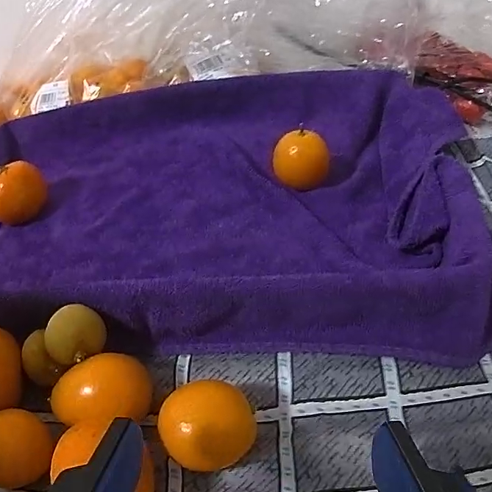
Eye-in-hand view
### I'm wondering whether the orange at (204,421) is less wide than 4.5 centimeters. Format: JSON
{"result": true}

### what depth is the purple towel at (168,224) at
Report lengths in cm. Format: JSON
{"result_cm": 24.6}

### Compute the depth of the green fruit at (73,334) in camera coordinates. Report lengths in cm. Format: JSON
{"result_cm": 16.7}

